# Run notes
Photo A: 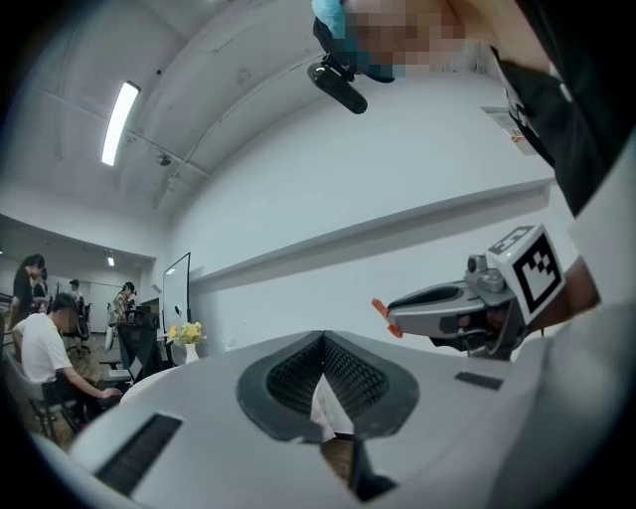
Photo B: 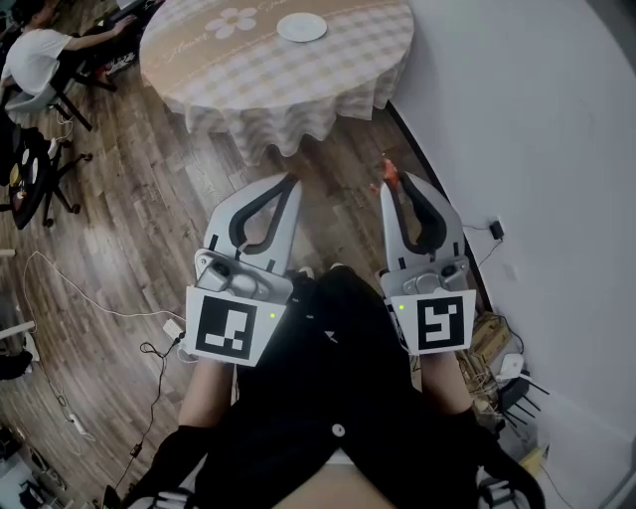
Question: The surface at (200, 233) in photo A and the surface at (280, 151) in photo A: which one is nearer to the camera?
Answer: The surface at (280, 151) in photo A.

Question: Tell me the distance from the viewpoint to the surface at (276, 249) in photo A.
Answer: About 96.7 centimetres.

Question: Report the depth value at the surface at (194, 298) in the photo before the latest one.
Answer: About 164.8 centimetres.

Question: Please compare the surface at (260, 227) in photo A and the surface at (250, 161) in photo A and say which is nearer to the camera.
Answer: The surface at (260, 227) in photo A.

